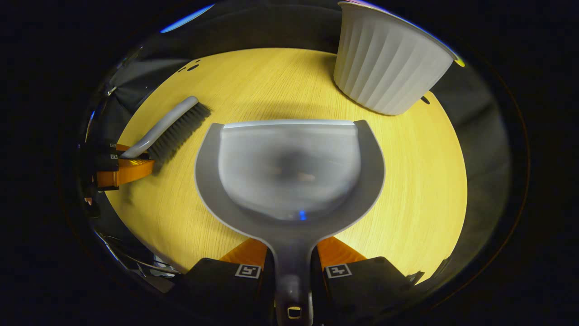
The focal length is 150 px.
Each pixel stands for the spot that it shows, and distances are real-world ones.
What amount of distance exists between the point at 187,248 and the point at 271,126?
267mm

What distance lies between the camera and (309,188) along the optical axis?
16.3 cm

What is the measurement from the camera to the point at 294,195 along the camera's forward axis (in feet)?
0.528

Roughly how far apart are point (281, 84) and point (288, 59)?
15.5 cm

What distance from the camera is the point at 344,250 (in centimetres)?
9.1

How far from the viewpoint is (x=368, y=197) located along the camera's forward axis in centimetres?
12.5

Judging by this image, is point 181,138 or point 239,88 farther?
point 239,88

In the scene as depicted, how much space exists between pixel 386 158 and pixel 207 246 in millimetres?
347

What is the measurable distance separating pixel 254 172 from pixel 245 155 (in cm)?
2.8

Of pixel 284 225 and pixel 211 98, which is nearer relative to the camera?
pixel 284 225

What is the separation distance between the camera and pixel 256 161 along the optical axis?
17.1cm

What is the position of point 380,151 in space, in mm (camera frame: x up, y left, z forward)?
(19, -99, 136)

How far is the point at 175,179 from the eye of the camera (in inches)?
7.98

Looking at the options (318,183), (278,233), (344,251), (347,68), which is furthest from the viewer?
(347,68)

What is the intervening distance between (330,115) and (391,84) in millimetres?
136

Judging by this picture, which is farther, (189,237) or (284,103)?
(284,103)

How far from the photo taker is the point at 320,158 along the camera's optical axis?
170 millimetres

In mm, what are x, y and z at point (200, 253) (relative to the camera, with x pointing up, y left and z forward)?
(-165, 151, 163)

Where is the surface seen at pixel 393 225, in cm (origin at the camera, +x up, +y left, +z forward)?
(-11.2, -17.3, 17.9)

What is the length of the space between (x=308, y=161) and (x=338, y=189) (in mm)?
51

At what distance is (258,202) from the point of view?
0.157 metres

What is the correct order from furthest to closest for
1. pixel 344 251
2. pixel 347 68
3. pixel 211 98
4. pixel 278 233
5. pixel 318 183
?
pixel 211 98 → pixel 347 68 → pixel 318 183 → pixel 278 233 → pixel 344 251

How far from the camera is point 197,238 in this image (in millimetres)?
172
